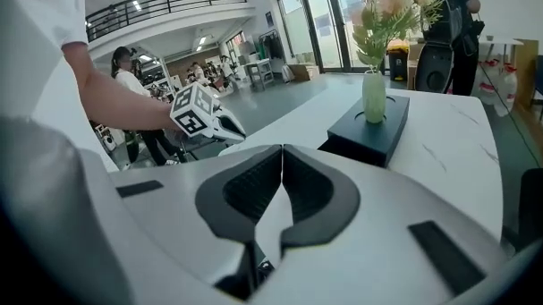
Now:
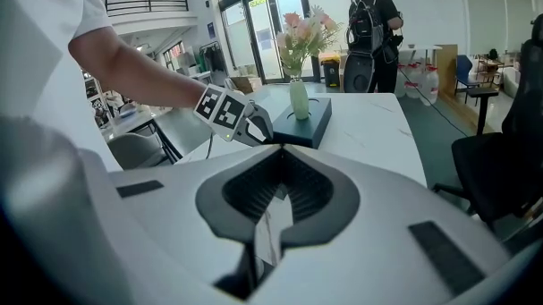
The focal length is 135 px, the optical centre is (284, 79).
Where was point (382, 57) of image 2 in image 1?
[462, 48]
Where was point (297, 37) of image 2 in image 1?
[380, 11]
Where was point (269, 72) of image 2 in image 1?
[327, 60]
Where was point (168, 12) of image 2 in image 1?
[227, 5]
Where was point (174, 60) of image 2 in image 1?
[236, 48]
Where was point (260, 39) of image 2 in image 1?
[319, 26]
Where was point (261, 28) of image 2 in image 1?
[319, 14]
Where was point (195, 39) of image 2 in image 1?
[254, 28]
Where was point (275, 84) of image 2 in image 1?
[333, 74]
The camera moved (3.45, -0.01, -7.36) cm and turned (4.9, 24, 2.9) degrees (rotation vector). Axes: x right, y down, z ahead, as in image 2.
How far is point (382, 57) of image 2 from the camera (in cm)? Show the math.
Same point in image 1: (462, 48)
Lens distortion: too large to triangulate
Depth ~ 102.6 cm
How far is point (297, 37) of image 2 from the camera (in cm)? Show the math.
Same point in image 1: (380, 11)
Lens distortion: too large to triangulate
Depth ~ 31.4 cm
